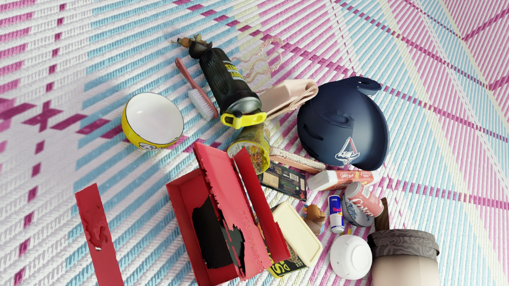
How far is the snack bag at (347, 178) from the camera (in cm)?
99.1
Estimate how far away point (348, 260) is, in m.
0.840
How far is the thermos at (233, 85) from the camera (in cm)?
85.3
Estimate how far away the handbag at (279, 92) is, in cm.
92.1
